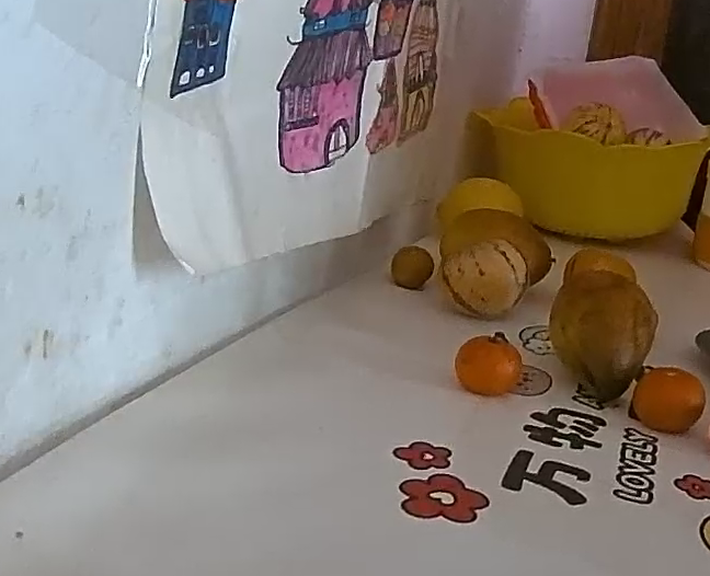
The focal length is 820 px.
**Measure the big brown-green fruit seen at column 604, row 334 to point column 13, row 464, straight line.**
~0.256 meters

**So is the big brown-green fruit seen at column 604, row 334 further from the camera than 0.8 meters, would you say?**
no

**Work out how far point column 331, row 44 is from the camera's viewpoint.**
~0.400 meters

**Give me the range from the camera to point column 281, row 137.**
~0.389 meters

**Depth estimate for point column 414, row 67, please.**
~0.522 meters

